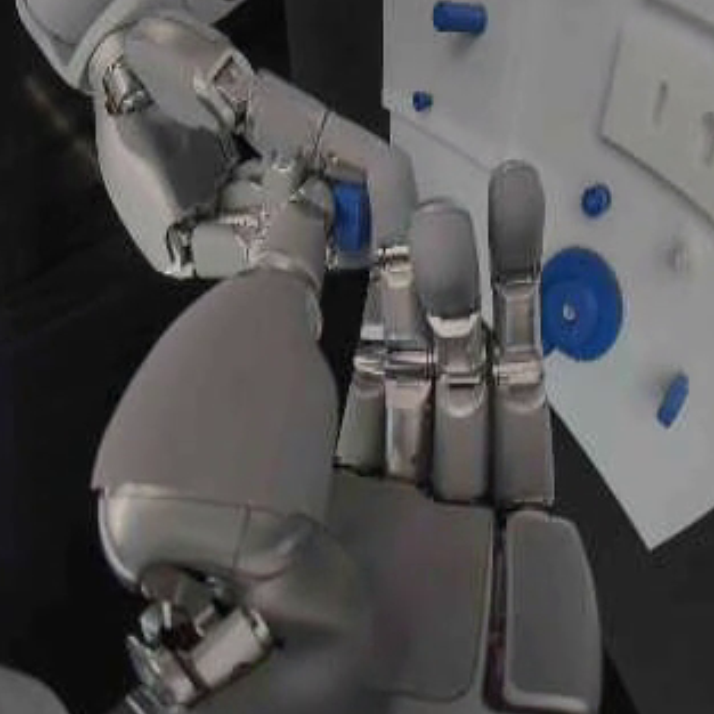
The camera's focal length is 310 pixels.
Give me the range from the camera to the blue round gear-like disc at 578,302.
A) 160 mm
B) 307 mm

A) 160 mm

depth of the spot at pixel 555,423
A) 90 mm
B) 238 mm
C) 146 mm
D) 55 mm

B) 238 mm

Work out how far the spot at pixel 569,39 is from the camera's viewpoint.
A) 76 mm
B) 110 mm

B) 110 mm

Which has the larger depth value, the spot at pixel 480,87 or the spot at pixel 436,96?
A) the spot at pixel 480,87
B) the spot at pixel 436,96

B) the spot at pixel 436,96

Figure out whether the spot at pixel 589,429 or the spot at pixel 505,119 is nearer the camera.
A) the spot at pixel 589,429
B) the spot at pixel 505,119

B) the spot at pixel 505,119

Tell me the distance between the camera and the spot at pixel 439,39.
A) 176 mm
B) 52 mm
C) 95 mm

A) 176 mm

